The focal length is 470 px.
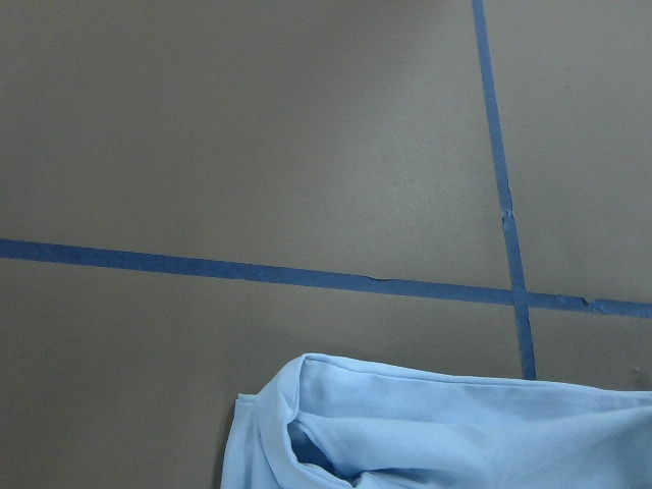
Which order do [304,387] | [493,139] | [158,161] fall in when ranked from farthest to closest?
1. [493,139]
2. [158,161]
3. [304,387]

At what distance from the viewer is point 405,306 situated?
0.28 metres

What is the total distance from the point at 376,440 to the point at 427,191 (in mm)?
165

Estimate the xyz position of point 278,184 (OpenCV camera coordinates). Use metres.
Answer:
(-0.030, -0.039, 0.297)

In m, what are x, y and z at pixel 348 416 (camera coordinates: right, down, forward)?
(0.011, 0.086, 0.242)

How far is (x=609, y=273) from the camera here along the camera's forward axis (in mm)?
329

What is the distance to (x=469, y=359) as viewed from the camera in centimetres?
28.2

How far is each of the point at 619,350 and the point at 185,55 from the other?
1.134 ft

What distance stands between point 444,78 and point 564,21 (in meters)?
0.15

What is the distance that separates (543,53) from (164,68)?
0.31 meters

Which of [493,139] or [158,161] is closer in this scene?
[158,161]

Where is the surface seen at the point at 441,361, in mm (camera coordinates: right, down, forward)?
(67, 67, 278)

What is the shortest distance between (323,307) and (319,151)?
105 mm

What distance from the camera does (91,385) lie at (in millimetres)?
232

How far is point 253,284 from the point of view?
0.27m

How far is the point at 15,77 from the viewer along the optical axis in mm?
283

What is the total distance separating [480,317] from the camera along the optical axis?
0.965 ft

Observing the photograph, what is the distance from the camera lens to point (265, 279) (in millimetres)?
272

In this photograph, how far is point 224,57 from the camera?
0.32 m

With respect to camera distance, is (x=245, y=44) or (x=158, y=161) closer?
(x=158, y=161)

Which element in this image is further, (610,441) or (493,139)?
(493,139)

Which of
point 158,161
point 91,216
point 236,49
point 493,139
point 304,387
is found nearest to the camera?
point 304,387

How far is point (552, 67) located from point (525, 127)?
0.250 feet
